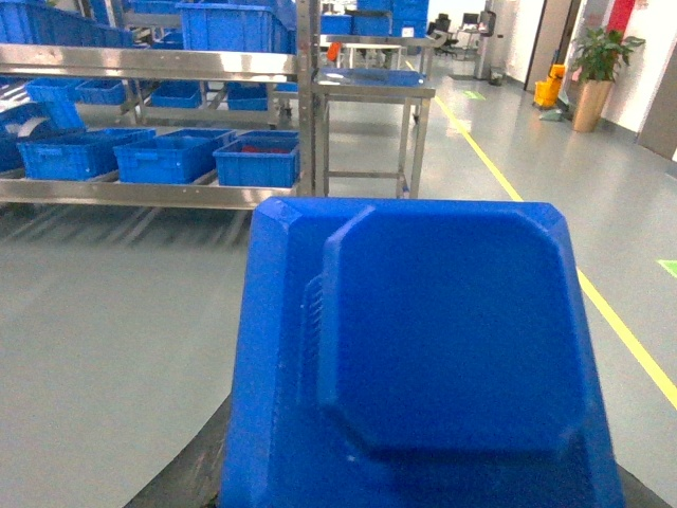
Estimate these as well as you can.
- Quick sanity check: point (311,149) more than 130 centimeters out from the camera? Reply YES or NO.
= YES
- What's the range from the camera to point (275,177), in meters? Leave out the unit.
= 1.875
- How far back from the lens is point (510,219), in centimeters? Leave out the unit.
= 6.3
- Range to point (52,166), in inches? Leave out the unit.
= 74.1
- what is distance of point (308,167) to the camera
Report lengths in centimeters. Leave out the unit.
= 191.0
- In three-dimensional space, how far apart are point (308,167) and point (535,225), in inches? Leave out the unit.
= 75.1
